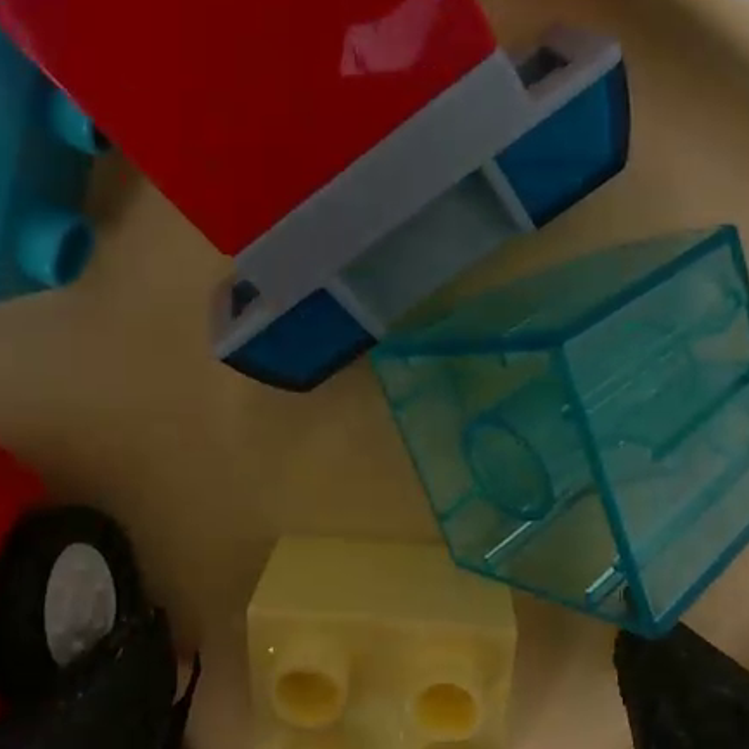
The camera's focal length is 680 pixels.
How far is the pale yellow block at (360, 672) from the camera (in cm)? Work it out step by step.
Physical size ≈ 3.1 cm
Opposite edges: (251, 672), (511, 672)
Size in pixels = 511 - 251 = 260 px
Depth = focal length * physical size / size in pixels = 680 * 3.1 / 260 = 8.1 cm
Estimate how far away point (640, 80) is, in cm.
7.6
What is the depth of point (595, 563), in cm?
6.9
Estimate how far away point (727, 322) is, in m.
0.07
